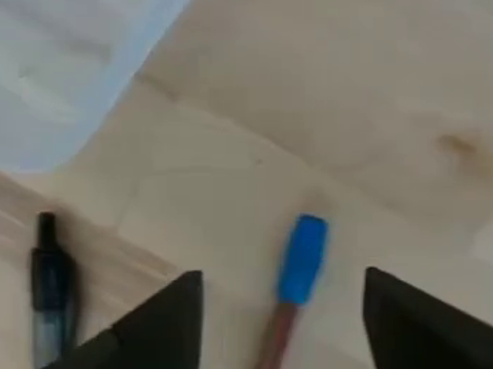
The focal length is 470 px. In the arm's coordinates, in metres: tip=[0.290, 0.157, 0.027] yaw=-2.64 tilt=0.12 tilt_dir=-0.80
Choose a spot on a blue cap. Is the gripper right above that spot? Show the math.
Blue cap: pixel (303, 259)
Going straight down, the gripper lands at: (276, 244)
Offset right in the picture ~ 0.007 m
Offset up in the picture ~ -0.003 m
Picture right, in the arm's axes = (cos(yaw), sin(yaw)) = (cos(-2.64), sin(-2.64)) = (-0.877, -0.481)
Picture up, in the arm's axes = (-sin(yaw), cos(yaw)) = (0.481, -0.877)
Move = offset right * picture right + offset up * picture up = 0.007 * (-0.877, -0.481) + (-0.003) * (0.481, -0.877) = (-0.008, -0.001) m
New position = tip + move = (0.290, 0.157) + (-0.008, -0.001) = (0.282, 0.156) m
Length of the move = sqrt((-0.008)**2 + (-0.001)**2) = 0.008 m
Lined up (within 0.02 m)? 0.008 < 0.02, so yes
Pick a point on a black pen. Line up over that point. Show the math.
Black pen: pixel (52, 299)
Going straight down, the gripper lands at: (276, 244)
Offset right in the picture ~ -0.067 m
Offset up in the picture ~ -0.017 m
Picture right, in the arm's axes = (cos(yaw), sin(yaw)) = (cos(-2.64), sin(-2.64)) = (-0.877, -0.481)
Picture up, in the arm's axes = (-sin(yaw), cos(yaw)) = (0.481, -0.877)
Move = offset right * picture right + offset up * picture up = -0.067 * (-0.877, -0.481) + (-0.017) * (0.481, -0.877) = (0.051, 0.047) m
New position = tip + move = (0.290, 0.157) + (0.051, 0.047) = (0.341, 0.204) m
Length of the move = sqrt(0.051**2 + 0.047**2) = 0.069 m
Lined up before moving (within 0.02 m)? 0.069 >= 0.02, so no
